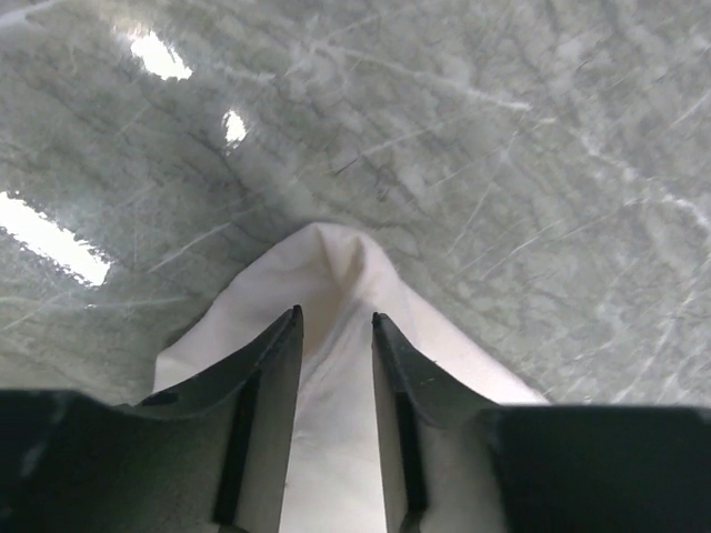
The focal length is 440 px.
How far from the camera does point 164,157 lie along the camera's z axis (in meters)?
0.137

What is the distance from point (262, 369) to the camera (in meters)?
0.093

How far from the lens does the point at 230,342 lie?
157mm

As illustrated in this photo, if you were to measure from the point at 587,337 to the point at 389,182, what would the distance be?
5.93 inches

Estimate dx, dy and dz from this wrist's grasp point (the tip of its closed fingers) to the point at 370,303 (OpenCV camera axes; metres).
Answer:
(0.012, -0.004, 0.023)

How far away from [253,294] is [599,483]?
0.136m

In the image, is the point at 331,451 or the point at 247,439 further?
the point at 331,451

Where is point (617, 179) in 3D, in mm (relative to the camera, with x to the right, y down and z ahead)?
(127, -44, 208)

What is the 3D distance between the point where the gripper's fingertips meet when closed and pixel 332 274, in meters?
0.021

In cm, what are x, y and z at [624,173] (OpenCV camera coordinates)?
(13.2, -4.6, 20.9)

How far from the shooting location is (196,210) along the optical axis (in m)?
0.145

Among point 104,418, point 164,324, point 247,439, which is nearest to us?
point 104,418

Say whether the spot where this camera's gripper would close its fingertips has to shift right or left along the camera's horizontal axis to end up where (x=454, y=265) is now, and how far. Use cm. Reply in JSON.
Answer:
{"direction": "right", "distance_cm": 5.0}

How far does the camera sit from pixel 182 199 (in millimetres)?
142

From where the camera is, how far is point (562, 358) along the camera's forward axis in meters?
0.234

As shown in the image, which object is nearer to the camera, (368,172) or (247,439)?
(247,439)

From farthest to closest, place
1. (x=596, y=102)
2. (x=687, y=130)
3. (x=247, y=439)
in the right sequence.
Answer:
1. (x=687, y=130)
2. (x=596, y=102)
3. (x=247, y=439)

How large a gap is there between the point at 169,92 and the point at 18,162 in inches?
1.86

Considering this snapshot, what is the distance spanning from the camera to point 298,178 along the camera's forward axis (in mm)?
154

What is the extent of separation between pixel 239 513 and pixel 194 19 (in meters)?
0.132

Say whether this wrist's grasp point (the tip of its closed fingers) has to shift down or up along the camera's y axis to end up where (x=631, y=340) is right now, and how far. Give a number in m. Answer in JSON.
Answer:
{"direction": "down", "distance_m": 0.024}

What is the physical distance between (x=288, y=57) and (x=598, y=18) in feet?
0.432

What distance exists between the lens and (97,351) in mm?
148

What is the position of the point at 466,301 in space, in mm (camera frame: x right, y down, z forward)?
(51, 15, 198)

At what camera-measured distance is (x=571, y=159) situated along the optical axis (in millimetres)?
195

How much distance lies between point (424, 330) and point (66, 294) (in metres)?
0.136
